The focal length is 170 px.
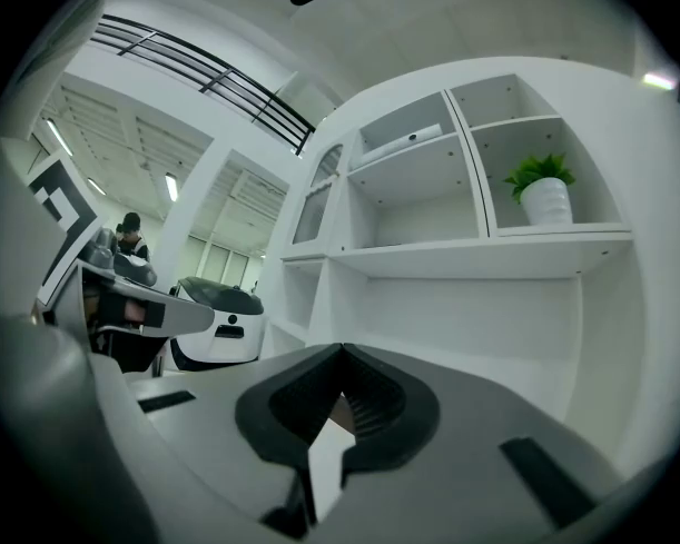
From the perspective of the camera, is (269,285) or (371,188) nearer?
(371,188)

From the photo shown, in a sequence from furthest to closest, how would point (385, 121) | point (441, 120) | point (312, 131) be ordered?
point (312, 131) → point (385, 121) → point (441, 120)

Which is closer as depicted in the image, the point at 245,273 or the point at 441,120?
the point at 441,120

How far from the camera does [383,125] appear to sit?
0.554 metres

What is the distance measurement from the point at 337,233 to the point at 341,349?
0.451 meters

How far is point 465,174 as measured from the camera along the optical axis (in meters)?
0.389

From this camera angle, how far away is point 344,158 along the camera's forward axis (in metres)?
0.580

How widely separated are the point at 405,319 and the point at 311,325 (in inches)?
11.73

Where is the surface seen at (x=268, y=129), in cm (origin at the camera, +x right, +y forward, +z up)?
(-96.3, 170.3, 187.0)

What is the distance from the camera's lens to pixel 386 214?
2.201 feet

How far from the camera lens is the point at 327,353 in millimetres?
99

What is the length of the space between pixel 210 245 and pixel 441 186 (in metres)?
6.199

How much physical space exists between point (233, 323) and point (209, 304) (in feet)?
0.529

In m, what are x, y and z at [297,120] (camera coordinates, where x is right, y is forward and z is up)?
(-0.658, 1.942, 2.261)

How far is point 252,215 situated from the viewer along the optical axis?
9.838 ft

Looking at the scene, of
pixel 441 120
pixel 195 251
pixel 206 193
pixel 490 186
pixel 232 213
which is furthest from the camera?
pixel 195 251

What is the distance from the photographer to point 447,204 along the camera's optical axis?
0.495 meters

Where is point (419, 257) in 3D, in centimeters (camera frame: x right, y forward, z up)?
(17.4, 34.6, 3.1)

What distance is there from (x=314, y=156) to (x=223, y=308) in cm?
160.6

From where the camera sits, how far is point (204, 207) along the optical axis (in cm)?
288.3

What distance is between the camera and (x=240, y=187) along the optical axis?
2.102 meters

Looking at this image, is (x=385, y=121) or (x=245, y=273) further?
(x=245, y=273)

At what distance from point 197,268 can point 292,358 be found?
244.22 inches
